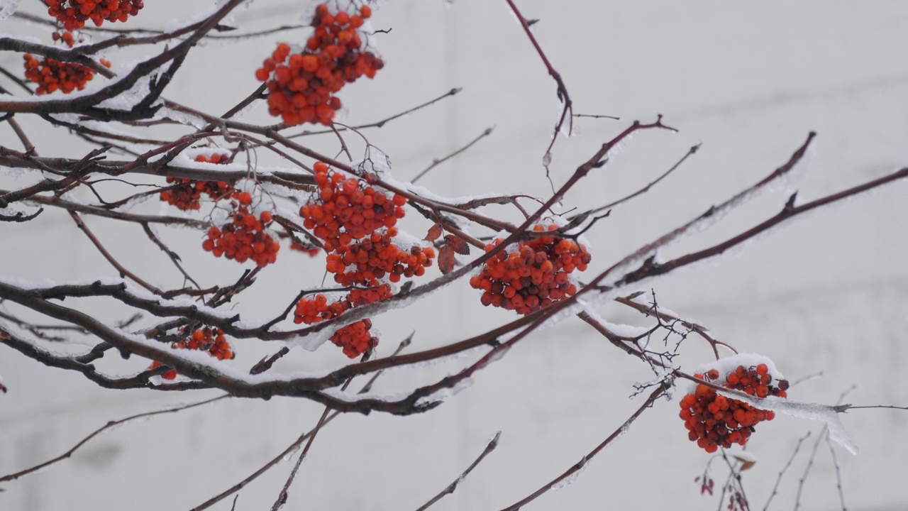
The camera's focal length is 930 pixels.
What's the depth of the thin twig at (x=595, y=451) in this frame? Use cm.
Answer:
roughly 72.3 centimeters
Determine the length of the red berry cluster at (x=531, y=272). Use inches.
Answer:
roughly 3.6 inches
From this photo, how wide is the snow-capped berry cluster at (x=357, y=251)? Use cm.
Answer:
roughly 8.6 centimeters
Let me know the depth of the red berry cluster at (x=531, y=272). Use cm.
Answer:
roughly 69.8 centimeters
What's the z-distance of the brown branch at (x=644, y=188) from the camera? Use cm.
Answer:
roughly 69.4 centimeters
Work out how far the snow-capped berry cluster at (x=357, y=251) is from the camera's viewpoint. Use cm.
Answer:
roughly 74.8 centimeters
